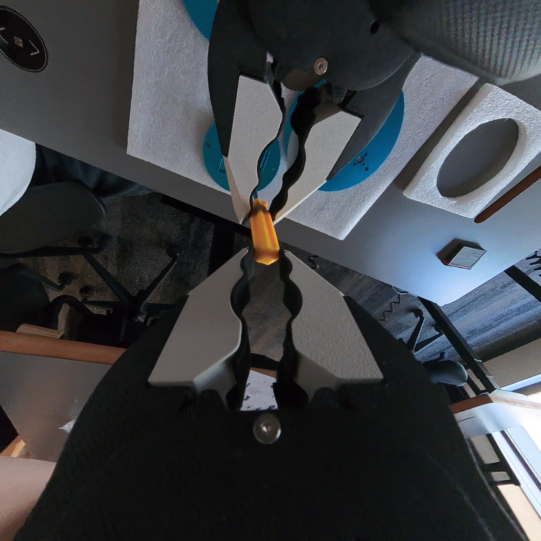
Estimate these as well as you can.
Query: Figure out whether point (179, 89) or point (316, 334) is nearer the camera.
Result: Point (316, 334)
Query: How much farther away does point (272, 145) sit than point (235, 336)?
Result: 15.8 centimeters
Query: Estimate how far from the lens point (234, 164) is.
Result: 13.8 centimeters
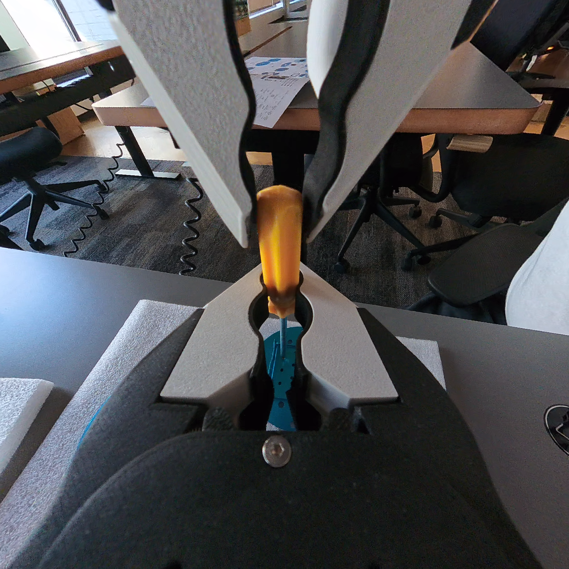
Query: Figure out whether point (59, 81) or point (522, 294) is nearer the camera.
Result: Point (522, 294)
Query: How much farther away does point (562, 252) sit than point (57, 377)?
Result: 4.6 centimeters
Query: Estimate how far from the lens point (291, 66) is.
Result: 55.8 centimeters
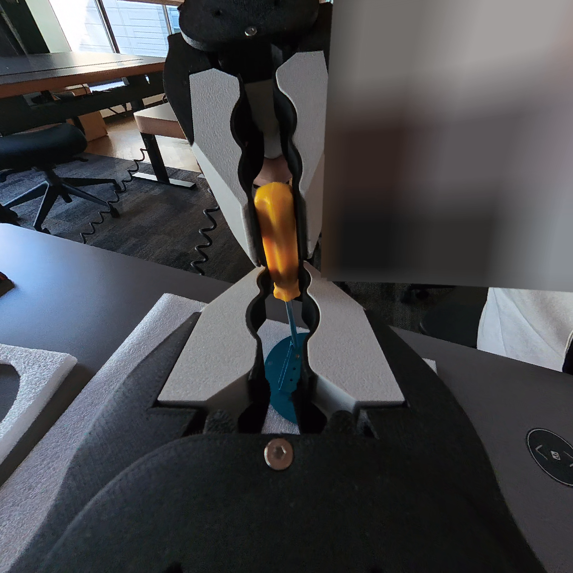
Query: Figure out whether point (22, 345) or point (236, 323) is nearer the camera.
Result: Point (236, 323)
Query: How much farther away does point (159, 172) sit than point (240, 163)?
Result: 178.9 centimeters
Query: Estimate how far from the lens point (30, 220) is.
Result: 157.3 centimeters
